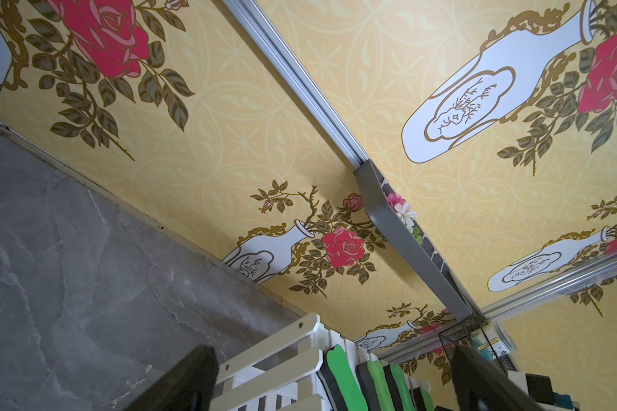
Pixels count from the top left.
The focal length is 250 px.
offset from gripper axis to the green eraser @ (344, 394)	1 centimeter to the right, 17 centimeters down.
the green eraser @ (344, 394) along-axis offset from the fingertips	9 centimeters.
